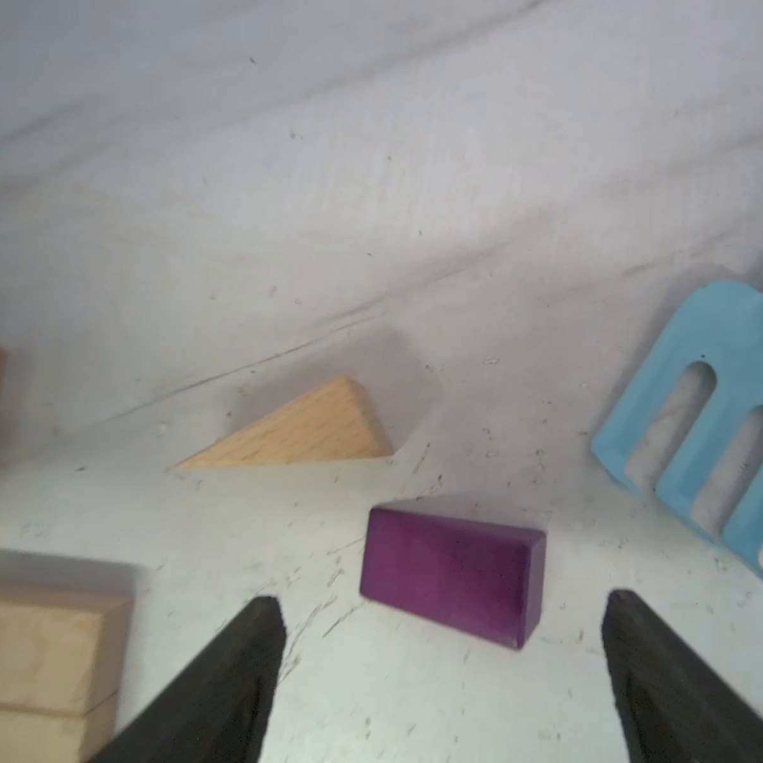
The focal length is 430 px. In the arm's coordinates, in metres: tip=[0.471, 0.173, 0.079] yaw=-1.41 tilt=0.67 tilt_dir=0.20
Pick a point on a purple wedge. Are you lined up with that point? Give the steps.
Purple wedge: pixel (449, 582)
Where the gripper would land, going straight down: (445, 572)
Error right in the picture ≈ 0.001 m
Error up in the picture ≈ -0.003 m
Picture right, in the arm's axes = (cos(yaw), sin(yaw)) = (cos(-1.41), sin(-1.41)) = (0.160, -0.987)
Picture up, in the arm's axes = (-sin(yaw), cos(yaw)) = (0.987, 0.160)
Move = error right × picture right + error up × picture up = 0.001 × (0.160, -0.987) + (-0.003) × (0.987, 0.160) = (-0.003, -0.001) m
Target = tip + move = (0.471, 0.173) + (-0.003, -0.001) = (0.468, 0.172) m
Distance to move = √((-0.003)² + (-0.001)²) = 0.003 m
Lined up (within 0.02 m)? 0.003 < 0.02, so yes
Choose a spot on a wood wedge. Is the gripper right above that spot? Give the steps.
Wood wedge: pixel (297, 430)
Where the gripper would land, going straight down: (445, 572)
Error right in the picture ≈ -0.052 m
Error up in the picture ≈ 0.042 m
Picture right, in the arm's axes = (cos(yaw), sin(yaw)) = (cos(-1.41), sin(-1.41)) = (0.160, -0.987)
Picture up, in the arm's axes = (-sin(yaw), cos(yaw)) = (0.987, 0.160)
Move = error right × picture right + error up × picture up = -0.052 × (0.160, -0.987) + 0.042 × (0.987, 0.160) = (0.033, 0.058) m
Target = tip + move = (0.471, 0.173) + (0.033, 0.058) = (0.504, 0.231) m
Distance to move = √(0.033² + 0.058²) = 0.067 m
Lined up (within 0.02 m)? 0.067 ≥ 0.02, so no
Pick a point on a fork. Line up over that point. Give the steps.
Fork: pixel (726, 411)
Where the gripper would land, going straight down: (445, 572)
Error right in the picture ≈ 0.100 m
Error up in the picture ≈ 0.051 m
Picture right, in the arm's axes = (cos(yaw), sin(yaw)) = (cos(-1.41), sin(-1.41)) = (0.160, -0.987)
Picture up, in the arm's axes = (-sin(yaw), cos(yaw)) = (0.987, 0.160)
Move = error right × picture right + error up × picture up = 0.100 × (0.160, -0.987) + 0.051 × (0.987, 0.160) = (0.066, -0.091) m
Target = tip + move = (0.471, 0.173) + (0.066, -0.091) = (0.537, 0.082) m
Distance to move = √(0.066² + (-0.091)²) = 0.112 m
Already lined up (within 0.02 m)? 0.112 ≥ 0.02, so no
